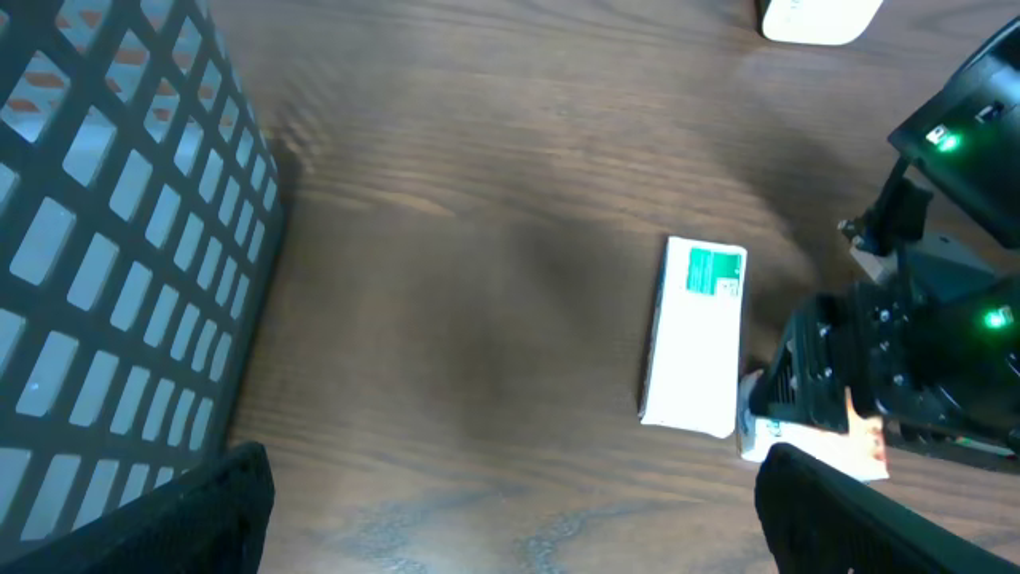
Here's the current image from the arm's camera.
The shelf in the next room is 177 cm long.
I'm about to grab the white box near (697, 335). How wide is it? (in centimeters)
5.4 cm
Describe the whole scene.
A brown wood-grain surface holds a few small white boxes, one with a green patch on its top. A grey basket with slotted sides stands on the left. On the right, a dark robot gripper with green lights is at one of the boxes, and dark gripper fingers show at the bottom corners.
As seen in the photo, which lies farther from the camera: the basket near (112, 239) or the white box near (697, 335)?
The white box
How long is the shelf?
177 cm
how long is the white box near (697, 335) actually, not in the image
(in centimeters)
12.2 cm
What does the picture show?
A dark robot gripper reaches over small white boxes on a wooden surface, with a grey slatted basket on the left.
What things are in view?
Basket, small white boxes, robot gripper, wooden table
